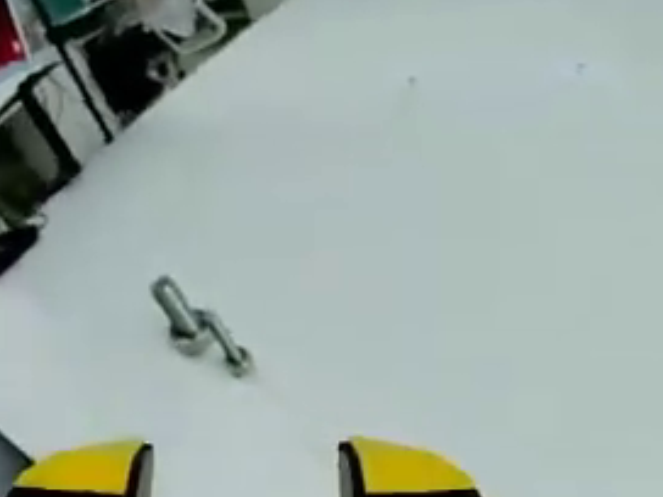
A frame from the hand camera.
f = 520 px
larger camera distance the point at (101, 412) or the point at (452, 439) = point at (101, 412)
larger camera distance the point at (76, 439) or the point at (28, 381) = point at (28, 381)
line length the point at (452, 439) to the point at (171, 400) (inches) = 8
straight-line distance the point at (586, 200) to the point at (76, 439) (inches) = 18
distance between the point at (28, 381) and the point at (649, 225) (inches) = 22
the point at (586, 200) observed depth (inches) = 16
camera range to the point at (171, 400) (inches) = 14
